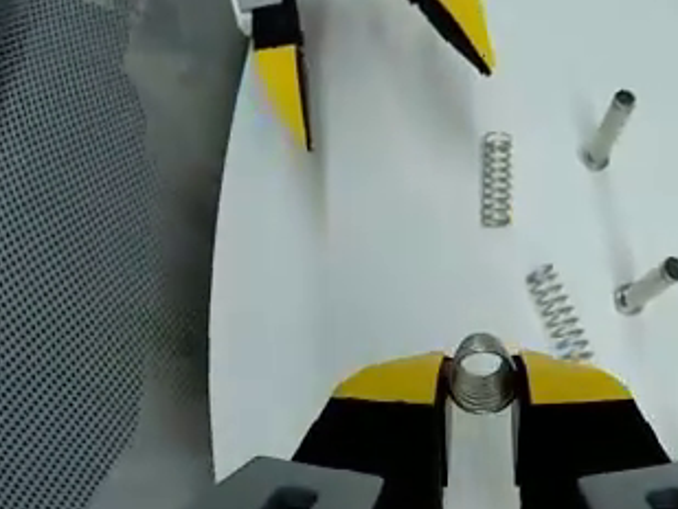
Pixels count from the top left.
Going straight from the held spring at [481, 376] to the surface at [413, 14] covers 26.7 centimetres.
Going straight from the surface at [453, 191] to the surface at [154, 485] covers 23.8 centimetres.
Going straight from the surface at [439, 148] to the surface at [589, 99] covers 10.0 centimetres.
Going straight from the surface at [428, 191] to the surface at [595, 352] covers 12.2 centimetres.
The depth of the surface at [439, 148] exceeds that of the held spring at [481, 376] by 14.0 centimetres.
